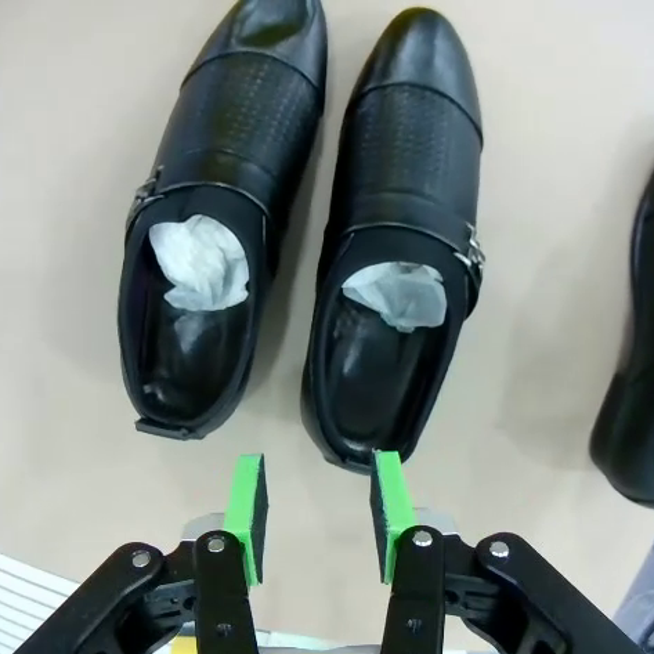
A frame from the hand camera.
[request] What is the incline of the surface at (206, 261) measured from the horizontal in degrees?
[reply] 28
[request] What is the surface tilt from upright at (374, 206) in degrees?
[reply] 42
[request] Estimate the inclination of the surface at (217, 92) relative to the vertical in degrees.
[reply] 62
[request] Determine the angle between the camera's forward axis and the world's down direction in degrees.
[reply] 9
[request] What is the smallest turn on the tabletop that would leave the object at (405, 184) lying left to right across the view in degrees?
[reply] 79
